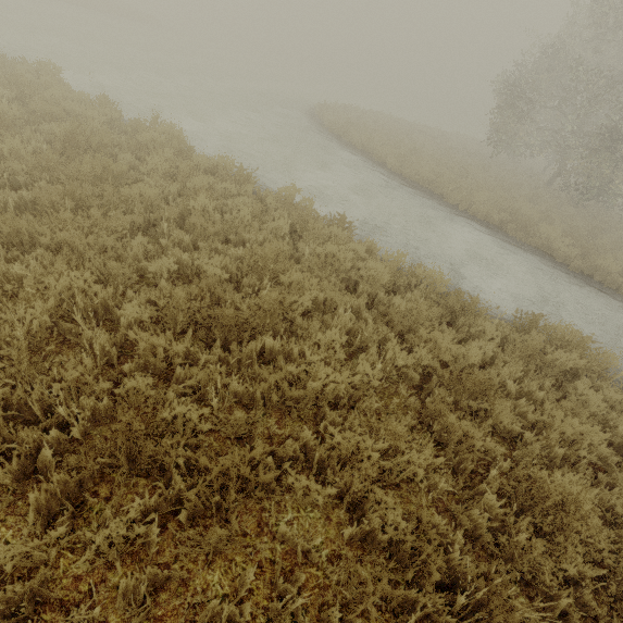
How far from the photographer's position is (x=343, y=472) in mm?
3128

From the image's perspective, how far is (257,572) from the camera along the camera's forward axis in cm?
263

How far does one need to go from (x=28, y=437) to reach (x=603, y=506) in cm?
570

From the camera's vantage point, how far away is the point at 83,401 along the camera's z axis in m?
3.00

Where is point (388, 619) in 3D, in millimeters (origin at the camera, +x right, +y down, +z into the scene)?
(604, 2408, 2621)

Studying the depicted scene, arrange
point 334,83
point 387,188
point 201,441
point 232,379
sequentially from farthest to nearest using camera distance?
point 334,83
point 387,188
point 232,379
point 201,441

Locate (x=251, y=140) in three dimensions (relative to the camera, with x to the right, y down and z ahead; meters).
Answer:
(-2.30, -6.55, 13.69)

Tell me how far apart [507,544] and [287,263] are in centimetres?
454

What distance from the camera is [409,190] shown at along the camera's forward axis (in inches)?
550

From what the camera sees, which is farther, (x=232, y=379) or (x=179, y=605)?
(x=232, y=379)

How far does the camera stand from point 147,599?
2.14 m

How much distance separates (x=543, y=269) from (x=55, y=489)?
12.8 meters

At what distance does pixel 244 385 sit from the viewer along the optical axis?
12.2ft

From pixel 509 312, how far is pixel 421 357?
4.19 m

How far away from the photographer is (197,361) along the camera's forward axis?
4.00 m

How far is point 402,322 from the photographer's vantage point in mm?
5257

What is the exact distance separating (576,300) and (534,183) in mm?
16988

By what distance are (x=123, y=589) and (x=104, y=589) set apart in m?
0.30

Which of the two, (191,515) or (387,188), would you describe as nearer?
(191,515)

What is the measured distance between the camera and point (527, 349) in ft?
18.1

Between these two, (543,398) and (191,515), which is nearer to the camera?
(191,515)

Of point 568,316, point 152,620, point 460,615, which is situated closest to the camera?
point 152,620
